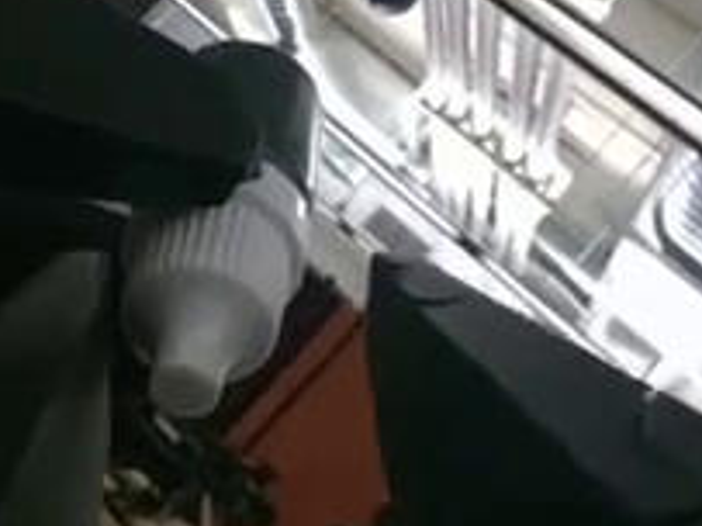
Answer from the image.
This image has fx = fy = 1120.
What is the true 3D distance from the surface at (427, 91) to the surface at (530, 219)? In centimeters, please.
About 67.1 centimeters.

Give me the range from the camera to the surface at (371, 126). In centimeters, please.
About 512.0 centimeters.

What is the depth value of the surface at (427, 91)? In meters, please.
About 4.808 meters.

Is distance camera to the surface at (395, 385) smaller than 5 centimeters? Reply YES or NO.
NO.

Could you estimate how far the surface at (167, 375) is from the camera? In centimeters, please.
About 9.7 centimeters.

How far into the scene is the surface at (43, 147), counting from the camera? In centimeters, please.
About 9.6 centimeters.

